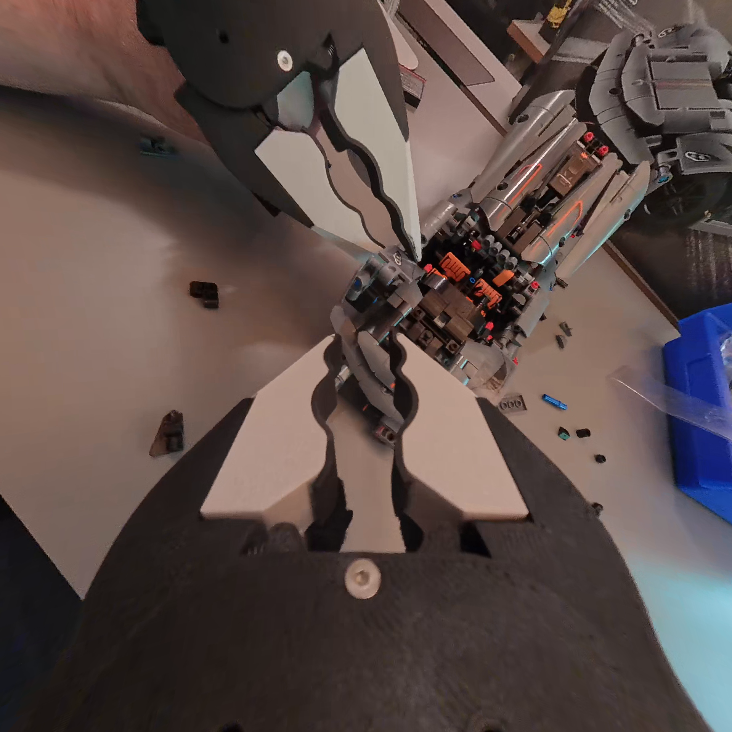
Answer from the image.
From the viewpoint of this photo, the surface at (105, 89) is 17.2 cm away.
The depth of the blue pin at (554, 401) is 26.8 cm.
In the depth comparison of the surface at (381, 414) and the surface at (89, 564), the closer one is the surface at (89, 564).
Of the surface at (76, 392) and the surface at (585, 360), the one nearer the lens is the surface at (76, 392).
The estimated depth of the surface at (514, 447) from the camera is 7.8 cm.
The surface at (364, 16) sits 13.0 cm from the camera.
